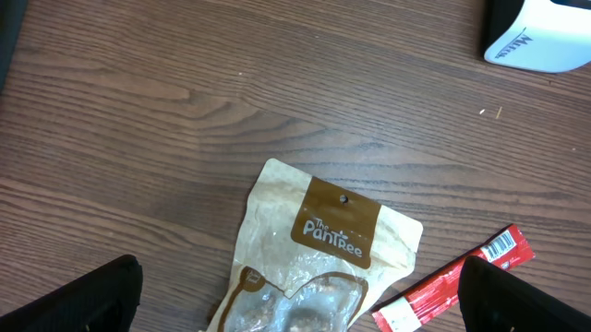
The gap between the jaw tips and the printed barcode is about 26.4 cm.
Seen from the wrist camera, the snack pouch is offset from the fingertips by 2.5 cm to the right.
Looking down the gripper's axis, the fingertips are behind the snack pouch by 12.0 cm.
